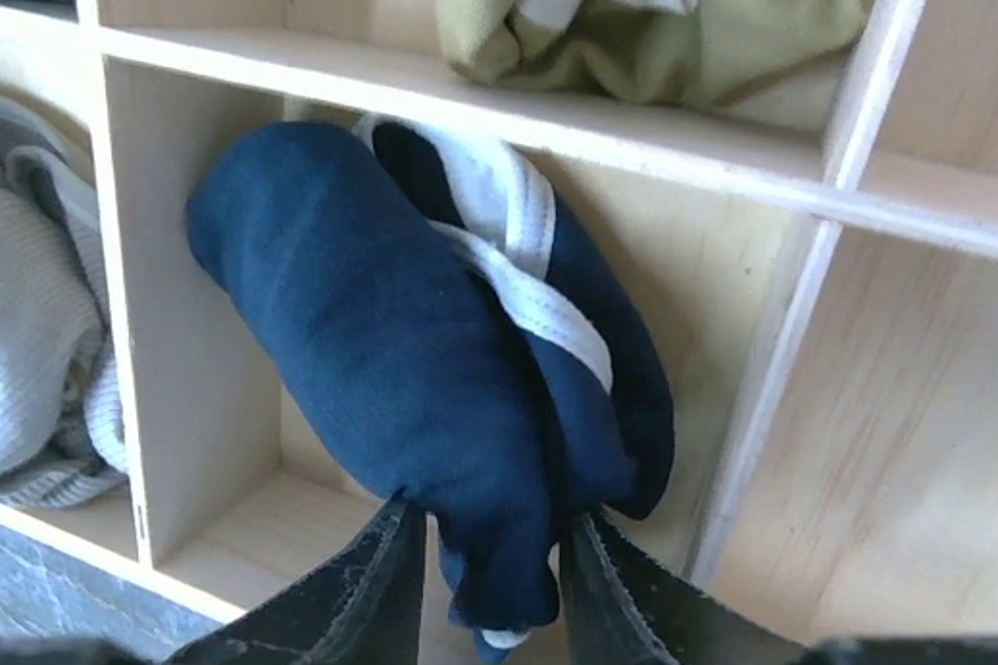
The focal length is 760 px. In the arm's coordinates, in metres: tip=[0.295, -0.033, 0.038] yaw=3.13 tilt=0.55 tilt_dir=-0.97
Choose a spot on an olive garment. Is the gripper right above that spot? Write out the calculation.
Olive garment: pixel (660, 20)
Where the gripper would land: (494, 504)
Offset right in the picture ≈ 0.024 m
Offset up in the picture ≈ 0.086 m
Picture right, in the arm's axes = (cos(yaw), sin(yaw)) = (cos(3.13), sin(3.13)) = (-1.000, 0.012)
Picture up, in the arm's axes = (-sin(yaw), cos(yaw)) = (-0.012, -1.000)
Move = offset right * picture right + offset up * picture up = 0.024 * (-1.000, 0.012) + 0.086 * (-0.012, -1.000) = (-0.025, -0.086) m
Target = tip + move = (0.295, -0.033) + (-0.025, -0.086) = (0.270, -0.119) m
Length of the move = sqrt((-0.025)^2 + (-0.086)^2) = 0.090 m
Lined up (within 0.02 m)? 0.090 >= 0.02, so no
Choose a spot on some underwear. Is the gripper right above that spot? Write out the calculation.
Underwear: pixel (412, 341)
Where the gripper would land: (494, 504)
Offset right in the picture ≈ -0.009 m
Offset up in the picture ≈ 0.038 m
Picture right, in the arm's axes = (cos(yaw), sin(yaw)) = (cos(3.13), sin(3.13)) = (-1.000, 0.012)
Picture up, in the arm's axes = (-sin(yaw), cos(yaw)) = (-0.012, -1.000)
Move = offset right * picture right + offset up * picture up = -0.009 * (-1.000, 0.012) + 0.038 * (-0.012, -1.000) = (0.009, -0.038) m
Target = tip + move = (0.295, -0.033) + (0.009, -0.038) = (0.304, -0.071) m
Length of the move = sqrt(0.009^2 + (-0.038)^2) = 0.039 m
Lined up (within 0.02 m)? 0.039 >= 0.02, so no
